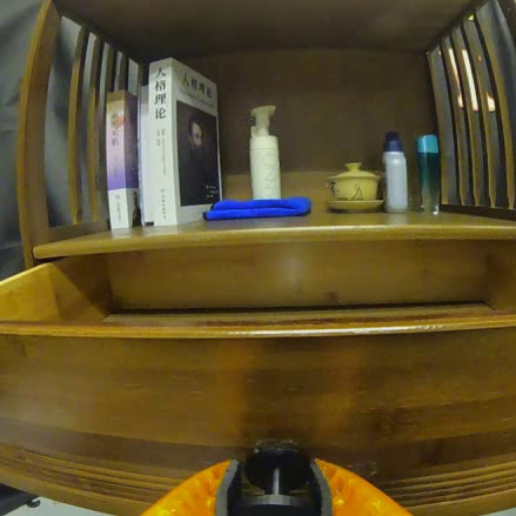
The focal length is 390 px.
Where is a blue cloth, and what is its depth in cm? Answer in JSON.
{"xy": [259, 208], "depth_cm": 51.3}
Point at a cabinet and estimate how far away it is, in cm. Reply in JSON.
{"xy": [286, 102], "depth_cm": 59.7}
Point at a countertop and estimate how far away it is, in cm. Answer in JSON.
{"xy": [335, 230], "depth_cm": 32.3}
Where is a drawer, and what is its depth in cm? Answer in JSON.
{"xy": [300, 386], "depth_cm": 14.2}
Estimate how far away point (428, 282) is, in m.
0.433
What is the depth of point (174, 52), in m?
0.536
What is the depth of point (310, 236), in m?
0.326
